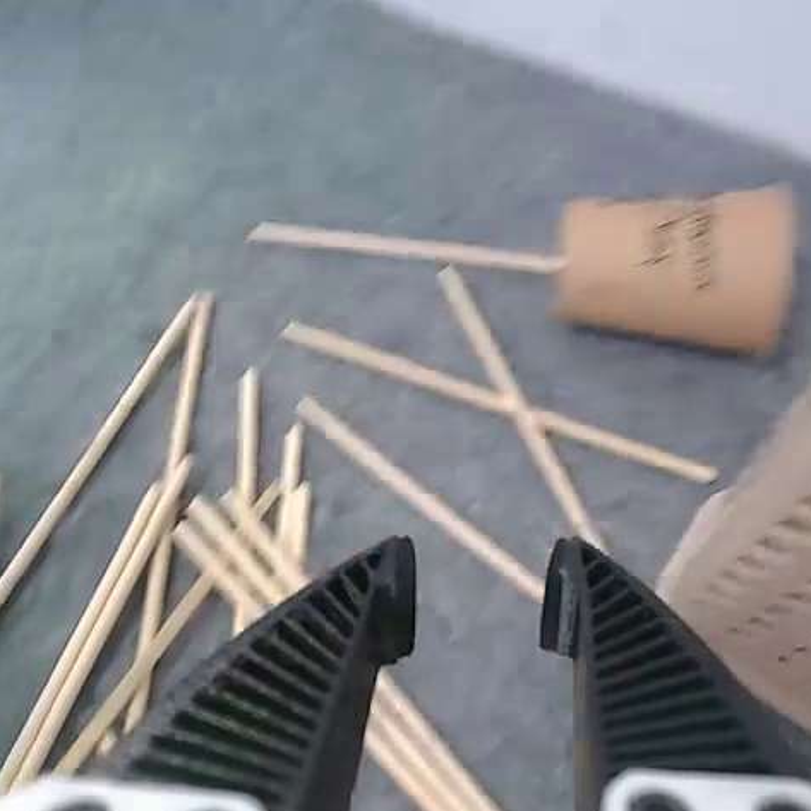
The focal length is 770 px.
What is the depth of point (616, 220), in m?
0.312
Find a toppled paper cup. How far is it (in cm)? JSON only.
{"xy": [674, 270], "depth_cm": 31.0}
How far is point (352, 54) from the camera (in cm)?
43.1
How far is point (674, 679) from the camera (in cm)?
9.3
